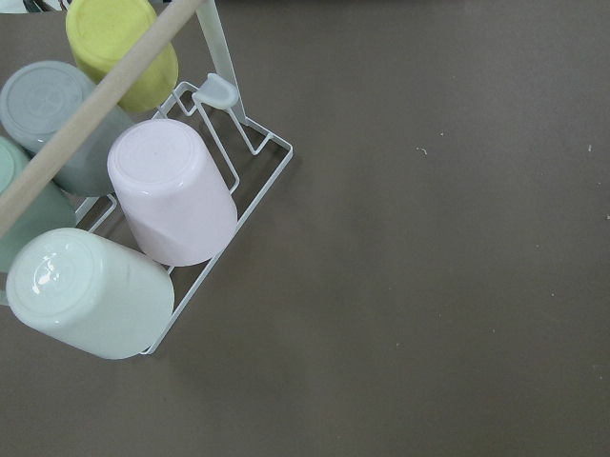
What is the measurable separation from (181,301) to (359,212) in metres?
0.178

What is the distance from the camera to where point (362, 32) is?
46.2 cm

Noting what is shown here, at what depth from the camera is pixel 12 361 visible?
372 mm

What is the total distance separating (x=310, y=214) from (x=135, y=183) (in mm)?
193

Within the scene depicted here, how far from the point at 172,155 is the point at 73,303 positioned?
0.309 feet

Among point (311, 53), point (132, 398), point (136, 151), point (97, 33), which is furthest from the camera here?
point (311, 53)

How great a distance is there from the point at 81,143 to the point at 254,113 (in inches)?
8.33

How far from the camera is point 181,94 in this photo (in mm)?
437

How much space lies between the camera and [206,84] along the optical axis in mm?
268

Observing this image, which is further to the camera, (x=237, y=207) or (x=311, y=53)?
(x=311, y=53)

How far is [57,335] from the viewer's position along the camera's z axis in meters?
0.232

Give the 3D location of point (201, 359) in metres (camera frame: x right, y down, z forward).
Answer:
(-0.088, 0.109, 0.376)

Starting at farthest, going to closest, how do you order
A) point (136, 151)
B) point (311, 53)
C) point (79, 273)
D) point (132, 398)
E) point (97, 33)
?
1. point (311, 53)
2. point (132, 398)
3. point (97, 33)
4. point (136, 151)
5. point (79, 273)

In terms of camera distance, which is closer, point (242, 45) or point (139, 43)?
point (139, 43)

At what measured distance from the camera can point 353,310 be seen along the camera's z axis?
1.276 feet

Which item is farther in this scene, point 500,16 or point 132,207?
point 500,16

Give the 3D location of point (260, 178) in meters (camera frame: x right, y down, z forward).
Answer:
(-0.042, -0.050, 0.418)

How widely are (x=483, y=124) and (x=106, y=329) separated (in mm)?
380

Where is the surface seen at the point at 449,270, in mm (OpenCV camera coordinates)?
(130, 36, 400)

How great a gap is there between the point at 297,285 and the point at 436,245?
13.1 cm

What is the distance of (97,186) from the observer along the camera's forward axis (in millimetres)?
308

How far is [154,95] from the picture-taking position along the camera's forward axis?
338mm

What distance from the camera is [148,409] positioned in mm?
365
